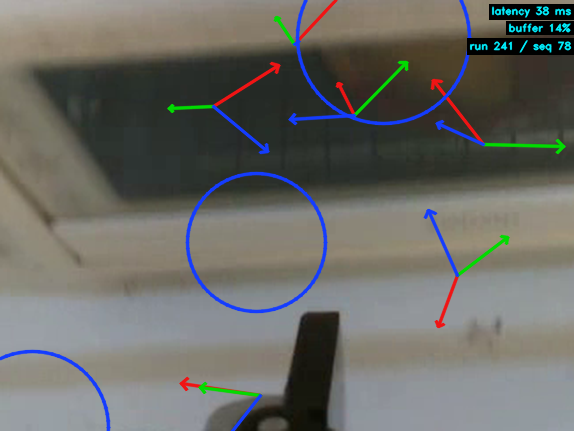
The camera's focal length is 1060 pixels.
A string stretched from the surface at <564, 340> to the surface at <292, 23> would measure 11.5 inches.
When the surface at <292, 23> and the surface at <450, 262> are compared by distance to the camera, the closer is the surface at <292, 23>.
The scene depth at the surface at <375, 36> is 11.2 inches.
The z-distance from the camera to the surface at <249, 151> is 18.0 inches.
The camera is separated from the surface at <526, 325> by 20.6 inches.
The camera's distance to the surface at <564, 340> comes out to 20.3 inches.
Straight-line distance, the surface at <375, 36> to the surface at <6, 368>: 13.9 inches.
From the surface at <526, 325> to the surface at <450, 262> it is 2.0 inches.
